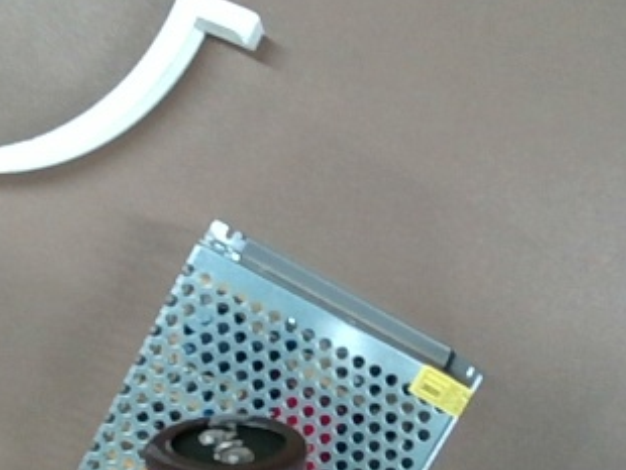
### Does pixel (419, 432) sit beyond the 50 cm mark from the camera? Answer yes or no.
No

